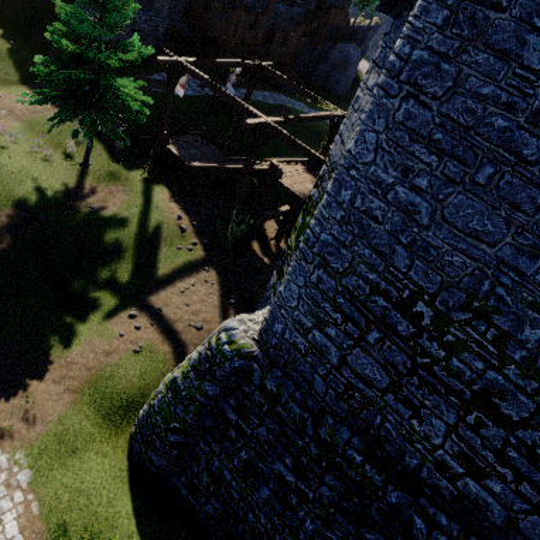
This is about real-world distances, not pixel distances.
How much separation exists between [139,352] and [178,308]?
2.58 metres

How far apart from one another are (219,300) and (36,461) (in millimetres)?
8711

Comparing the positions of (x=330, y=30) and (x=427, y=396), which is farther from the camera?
(x=330, y=30)

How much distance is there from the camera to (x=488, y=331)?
24.1 feet

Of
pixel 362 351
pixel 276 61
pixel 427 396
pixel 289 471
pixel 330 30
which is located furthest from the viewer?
pixel 330 30

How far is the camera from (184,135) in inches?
1076

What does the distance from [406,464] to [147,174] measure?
63.6 feet

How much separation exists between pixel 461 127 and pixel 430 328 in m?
3.34

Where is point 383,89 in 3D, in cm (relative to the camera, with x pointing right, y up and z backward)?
(187, 299, -721)

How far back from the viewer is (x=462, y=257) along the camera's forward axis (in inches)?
284

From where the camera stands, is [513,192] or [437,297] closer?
[513,192]

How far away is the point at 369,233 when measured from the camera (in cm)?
815

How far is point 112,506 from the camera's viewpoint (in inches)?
489

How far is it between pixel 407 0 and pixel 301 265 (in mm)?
7255

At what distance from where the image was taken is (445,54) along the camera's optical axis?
20.9 feet

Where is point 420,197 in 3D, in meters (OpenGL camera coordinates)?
(2.40, 1.21, -7.33)

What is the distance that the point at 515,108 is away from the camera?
19.9 feet

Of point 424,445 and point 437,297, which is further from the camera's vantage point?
point 424,445

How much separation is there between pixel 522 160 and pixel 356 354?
4617 mm

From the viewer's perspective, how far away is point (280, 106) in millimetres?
36585

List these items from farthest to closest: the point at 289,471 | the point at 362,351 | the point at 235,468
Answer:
1. the point at 235,468
2. the point at 289,471
3. the point at 362,351

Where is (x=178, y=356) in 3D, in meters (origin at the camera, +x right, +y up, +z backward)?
(-3.31, -2.99, -16.71)

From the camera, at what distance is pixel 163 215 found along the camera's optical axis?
21.6 m
